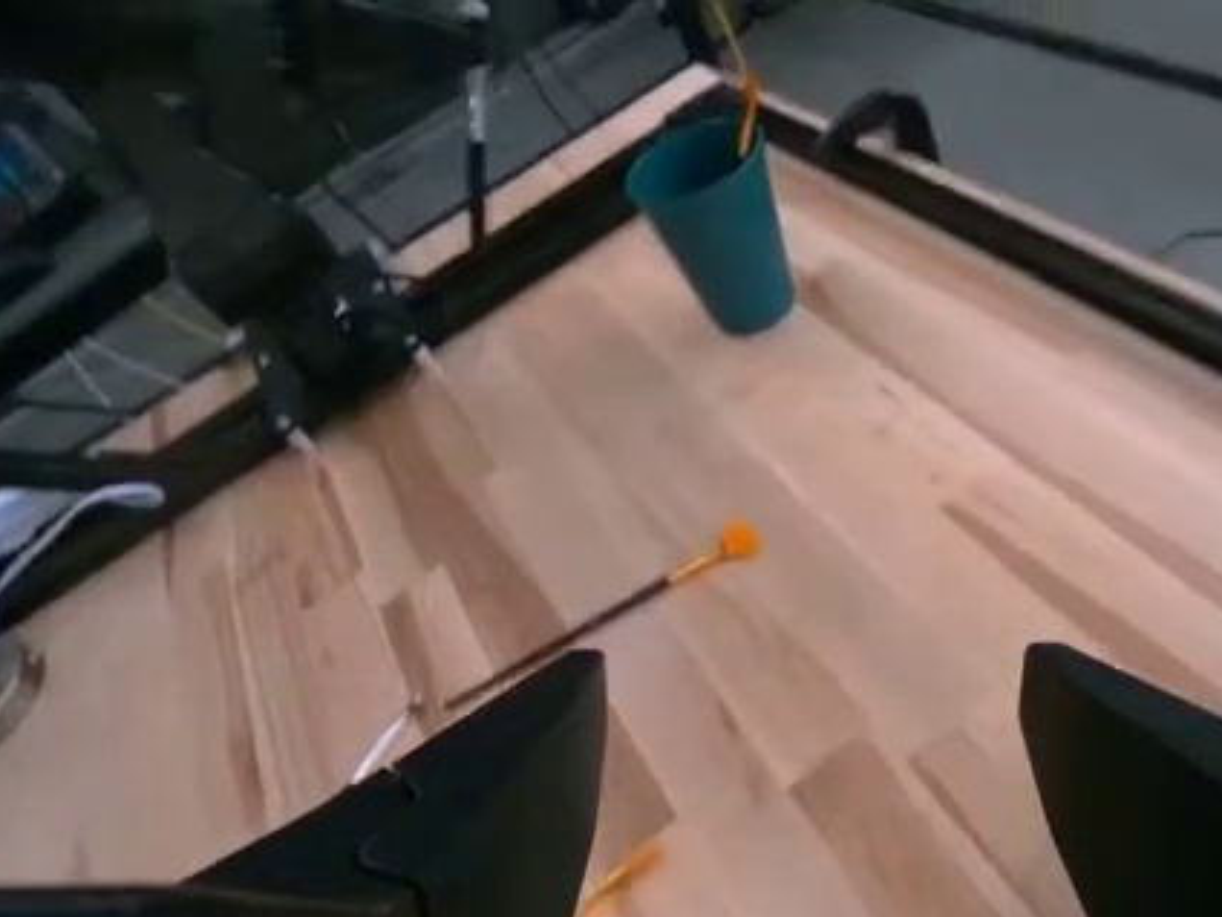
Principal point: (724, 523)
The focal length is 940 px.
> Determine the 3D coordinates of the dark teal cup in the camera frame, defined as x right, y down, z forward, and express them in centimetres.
(-0.1, -13.4, 55.1)
